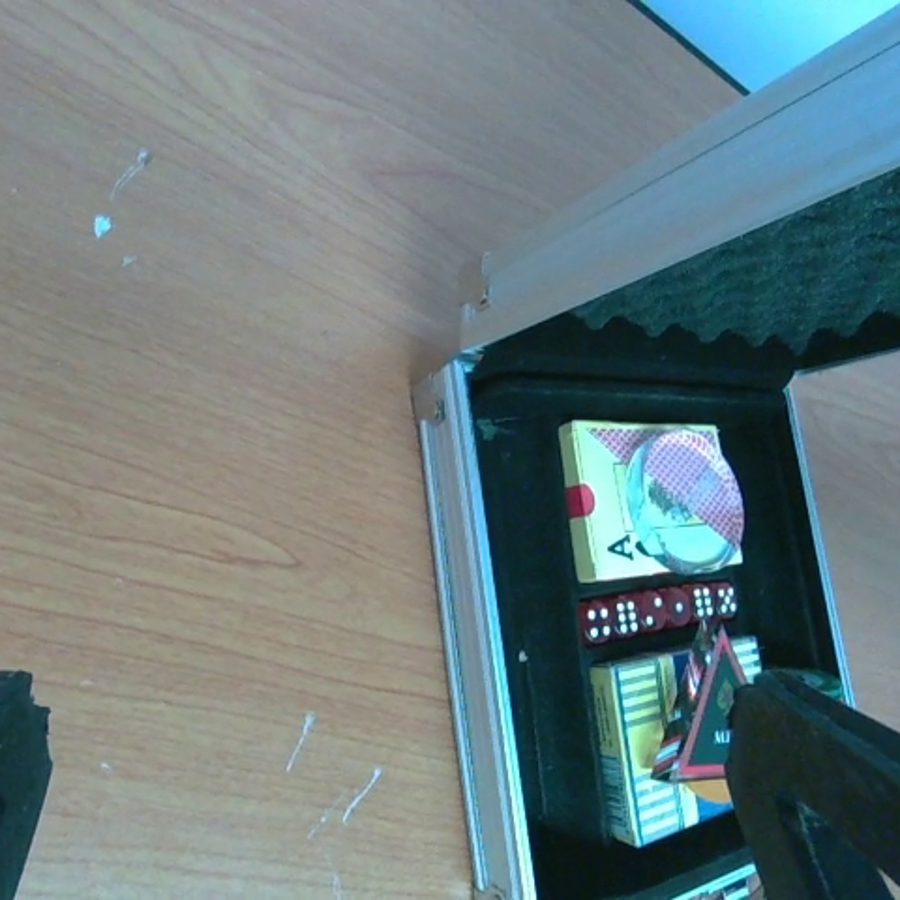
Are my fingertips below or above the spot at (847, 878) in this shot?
The fingertips appear above the spot at (847, 878) in the shot.

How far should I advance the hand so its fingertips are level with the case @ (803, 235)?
Still 15.9 centimeters.

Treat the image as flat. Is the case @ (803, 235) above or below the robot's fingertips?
The case @ (803, 235) appears above the robot's fingertips in the image.

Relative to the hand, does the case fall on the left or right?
Should be right.

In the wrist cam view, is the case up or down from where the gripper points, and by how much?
Move 3.9 centimeters up.

